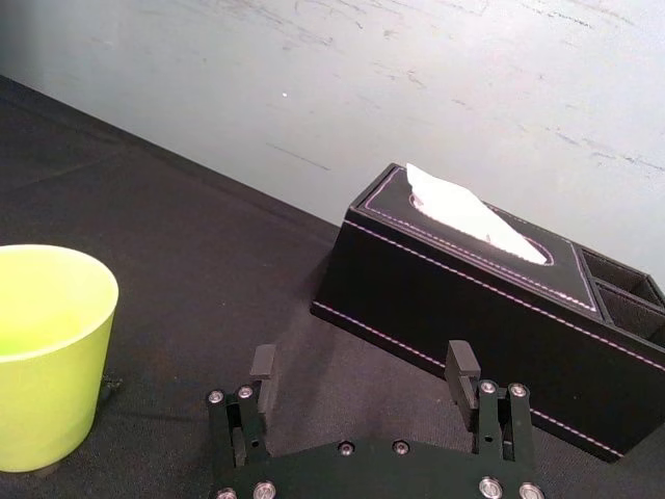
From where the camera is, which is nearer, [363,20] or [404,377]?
[404,377]

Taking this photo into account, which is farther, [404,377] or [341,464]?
[404,377]

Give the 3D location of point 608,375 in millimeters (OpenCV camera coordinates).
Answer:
(169, 74, 251)

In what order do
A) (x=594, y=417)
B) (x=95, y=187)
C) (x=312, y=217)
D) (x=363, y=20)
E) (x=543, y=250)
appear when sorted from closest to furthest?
1. (x=594, y=417)
2. (x=543, y=250)
3. (x=95, y=187)
4. (x=312, y=217)
5. (x=363, y=20)

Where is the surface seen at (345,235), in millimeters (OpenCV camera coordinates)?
(6, -14, 274)

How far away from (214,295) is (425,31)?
474 mm

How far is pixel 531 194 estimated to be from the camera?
60.3 centimetres

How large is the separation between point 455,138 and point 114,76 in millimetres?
629

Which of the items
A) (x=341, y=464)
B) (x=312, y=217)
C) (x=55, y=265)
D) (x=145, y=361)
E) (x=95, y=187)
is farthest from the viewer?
(x=312, y=217)

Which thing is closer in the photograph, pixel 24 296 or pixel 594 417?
pixel 24 296

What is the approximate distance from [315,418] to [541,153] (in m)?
0.511

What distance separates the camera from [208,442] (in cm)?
20.9

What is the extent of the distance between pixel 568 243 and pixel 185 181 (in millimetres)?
362

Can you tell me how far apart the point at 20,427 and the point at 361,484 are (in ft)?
0.421

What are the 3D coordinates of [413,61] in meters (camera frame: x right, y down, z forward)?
(0.109, -0.276, 0.578)

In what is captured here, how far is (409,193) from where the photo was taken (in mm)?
317

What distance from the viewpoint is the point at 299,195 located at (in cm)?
73.1

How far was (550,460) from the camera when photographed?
0.268 m

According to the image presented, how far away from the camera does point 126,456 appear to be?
0.191 meters

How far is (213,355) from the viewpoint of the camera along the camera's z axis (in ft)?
0.837

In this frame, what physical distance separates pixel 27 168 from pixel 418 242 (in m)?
0.342

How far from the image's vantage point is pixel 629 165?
21.55 inches

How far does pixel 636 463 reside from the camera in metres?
0.290
